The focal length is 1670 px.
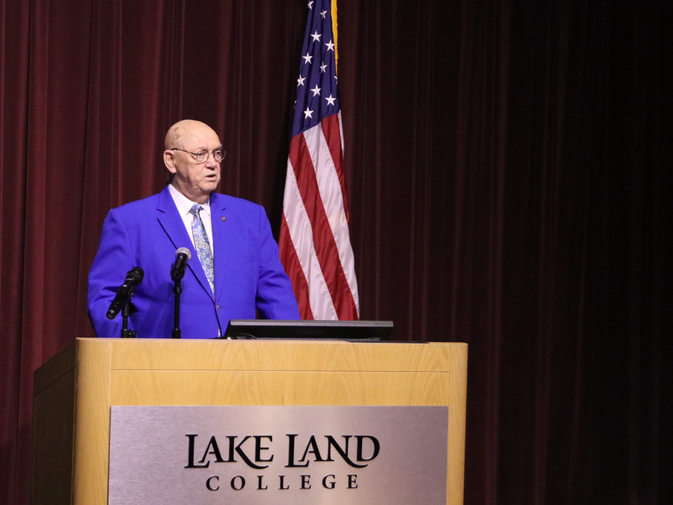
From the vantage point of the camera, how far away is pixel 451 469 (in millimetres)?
3538

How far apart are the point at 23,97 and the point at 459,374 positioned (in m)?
4.84

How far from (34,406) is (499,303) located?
5.50 meters

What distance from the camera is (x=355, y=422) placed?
3438 millimetres

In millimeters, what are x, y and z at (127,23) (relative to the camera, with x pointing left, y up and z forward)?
(1069, 1172, 8552)

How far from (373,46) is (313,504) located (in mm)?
6368

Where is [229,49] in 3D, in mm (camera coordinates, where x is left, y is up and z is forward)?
(567, 1077, 8874)

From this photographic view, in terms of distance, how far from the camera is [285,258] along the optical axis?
8.40 meters

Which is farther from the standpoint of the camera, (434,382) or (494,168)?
(494,168)

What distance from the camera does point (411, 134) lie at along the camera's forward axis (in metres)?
9.60

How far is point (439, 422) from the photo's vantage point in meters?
3.53

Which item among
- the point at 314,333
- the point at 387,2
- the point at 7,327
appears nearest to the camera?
the point at 314,333

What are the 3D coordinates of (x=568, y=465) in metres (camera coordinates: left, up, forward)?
(-1.39, -1.27, 10.00)

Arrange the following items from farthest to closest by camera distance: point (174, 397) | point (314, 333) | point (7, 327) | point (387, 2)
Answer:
point (387, 2) → point (7, 327) → point (314, 333) → point (174, 397)

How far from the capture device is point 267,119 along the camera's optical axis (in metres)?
8.99

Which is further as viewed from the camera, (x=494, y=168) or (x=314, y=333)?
(x=494, y=168)

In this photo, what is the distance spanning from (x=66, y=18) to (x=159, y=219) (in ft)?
7.87

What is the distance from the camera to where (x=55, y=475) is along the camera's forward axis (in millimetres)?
3680

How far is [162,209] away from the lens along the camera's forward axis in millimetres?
6264

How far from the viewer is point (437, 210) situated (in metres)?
9.74

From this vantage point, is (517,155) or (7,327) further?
(517,155)

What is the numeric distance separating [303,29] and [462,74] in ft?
3.79

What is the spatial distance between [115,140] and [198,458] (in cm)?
520
